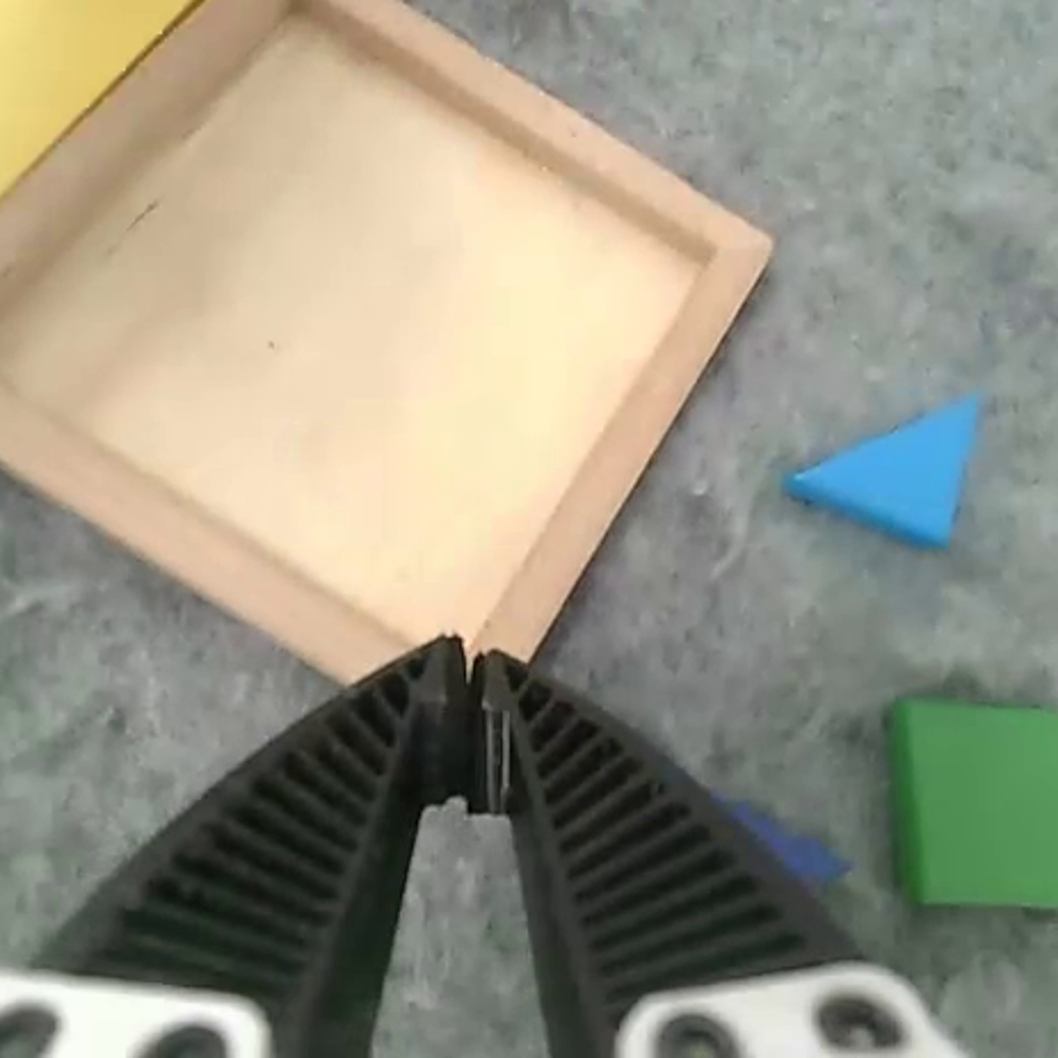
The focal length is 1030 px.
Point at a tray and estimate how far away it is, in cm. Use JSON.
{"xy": [734, 257], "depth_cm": 21.1}
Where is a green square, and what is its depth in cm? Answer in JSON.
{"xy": [990, 800], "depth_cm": 18.4}
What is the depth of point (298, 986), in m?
0.08
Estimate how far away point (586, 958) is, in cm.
8.1
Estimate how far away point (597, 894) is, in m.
0.09
